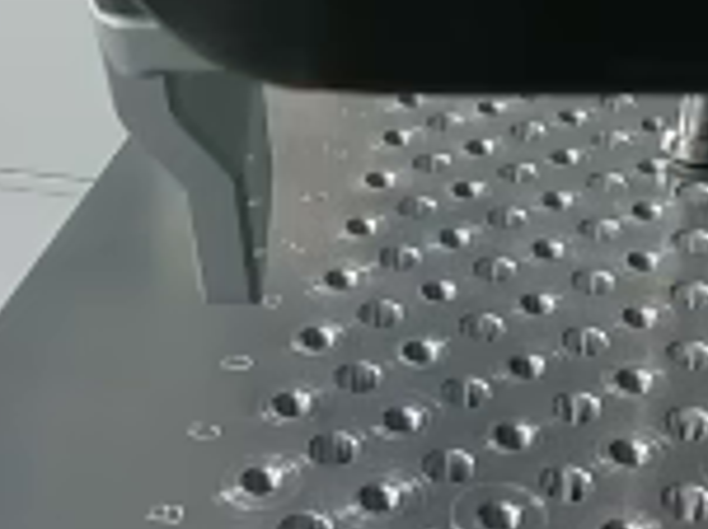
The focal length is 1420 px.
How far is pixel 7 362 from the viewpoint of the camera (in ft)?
0.873

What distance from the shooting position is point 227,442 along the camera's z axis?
0.248 metres

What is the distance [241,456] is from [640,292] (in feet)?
0.295

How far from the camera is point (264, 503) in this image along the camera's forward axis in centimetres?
23.6

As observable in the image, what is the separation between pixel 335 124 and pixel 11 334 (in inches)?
4.02

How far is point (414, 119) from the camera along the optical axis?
13.53 inches

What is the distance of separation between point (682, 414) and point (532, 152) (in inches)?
3.72

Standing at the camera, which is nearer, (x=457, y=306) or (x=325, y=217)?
(x=457, y=306)

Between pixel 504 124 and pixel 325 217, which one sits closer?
pixel 325 217

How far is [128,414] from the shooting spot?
254 millimetres

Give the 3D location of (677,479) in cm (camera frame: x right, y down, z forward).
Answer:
(5.4, 3.6, 24.0)

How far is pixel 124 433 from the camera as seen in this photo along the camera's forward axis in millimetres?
250

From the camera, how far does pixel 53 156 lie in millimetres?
1555

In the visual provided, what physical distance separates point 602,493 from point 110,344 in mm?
96

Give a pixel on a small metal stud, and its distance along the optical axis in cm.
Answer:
[700, 133], 32.3 cm

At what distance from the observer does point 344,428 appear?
0.821 ft

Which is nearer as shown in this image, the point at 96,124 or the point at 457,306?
the point at 457,306

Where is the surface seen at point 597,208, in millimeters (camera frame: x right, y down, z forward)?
(54, -12, 311)
